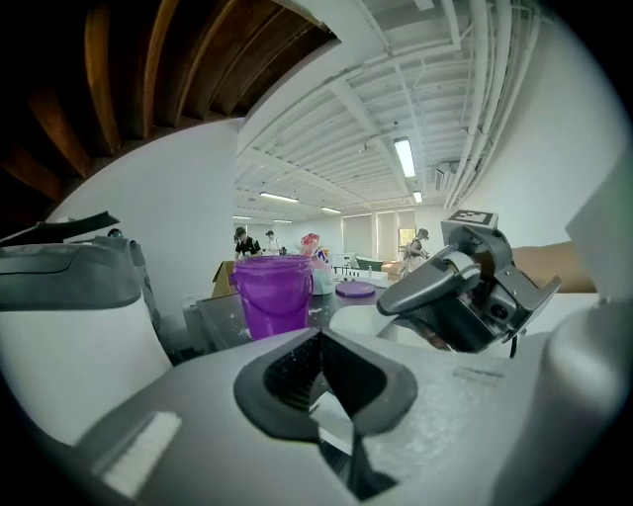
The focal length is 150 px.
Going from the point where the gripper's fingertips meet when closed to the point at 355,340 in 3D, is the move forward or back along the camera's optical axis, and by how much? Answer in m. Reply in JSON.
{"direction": "back", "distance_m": 0.024}

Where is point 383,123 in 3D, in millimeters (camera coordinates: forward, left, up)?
(1443, -834, 1680)

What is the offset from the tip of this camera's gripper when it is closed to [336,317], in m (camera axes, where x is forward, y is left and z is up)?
(0.031, -0.011, -0.009)

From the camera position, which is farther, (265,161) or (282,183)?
(282,183)

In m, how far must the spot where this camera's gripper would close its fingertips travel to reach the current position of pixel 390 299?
0.064

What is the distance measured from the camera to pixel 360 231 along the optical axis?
4.428 metres

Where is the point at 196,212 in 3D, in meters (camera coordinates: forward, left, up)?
(1.056, 1.041, 0.361)

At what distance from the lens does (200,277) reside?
1110 mm

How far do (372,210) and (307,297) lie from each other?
455.1 cm

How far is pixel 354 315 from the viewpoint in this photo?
0.138 metres

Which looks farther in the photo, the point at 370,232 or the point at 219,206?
the point at 370,232

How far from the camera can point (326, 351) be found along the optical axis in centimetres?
9.3

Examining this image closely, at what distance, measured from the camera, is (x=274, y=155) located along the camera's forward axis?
88.78 inches

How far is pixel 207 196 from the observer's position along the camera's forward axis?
3.676ft

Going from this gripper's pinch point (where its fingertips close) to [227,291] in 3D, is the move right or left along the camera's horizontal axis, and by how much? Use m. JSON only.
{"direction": "left", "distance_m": 0.505}

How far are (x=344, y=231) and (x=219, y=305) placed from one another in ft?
14.660

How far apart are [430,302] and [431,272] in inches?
1.10

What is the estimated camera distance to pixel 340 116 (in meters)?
1.406

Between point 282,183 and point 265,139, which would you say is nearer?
point 265,139

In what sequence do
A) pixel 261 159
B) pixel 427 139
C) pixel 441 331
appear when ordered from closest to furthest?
pixel 441 331, pixel 427 139, pixel 261 159

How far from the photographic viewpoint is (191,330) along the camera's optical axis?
0.710 meters

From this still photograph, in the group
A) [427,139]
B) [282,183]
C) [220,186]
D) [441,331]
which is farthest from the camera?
[282,183]

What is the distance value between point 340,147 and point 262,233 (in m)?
4.055

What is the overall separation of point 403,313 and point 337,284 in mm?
530

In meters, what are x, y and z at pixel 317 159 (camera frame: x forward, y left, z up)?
(2.461, -0.008, 1.744)

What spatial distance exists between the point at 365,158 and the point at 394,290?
2.947m

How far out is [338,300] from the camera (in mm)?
488
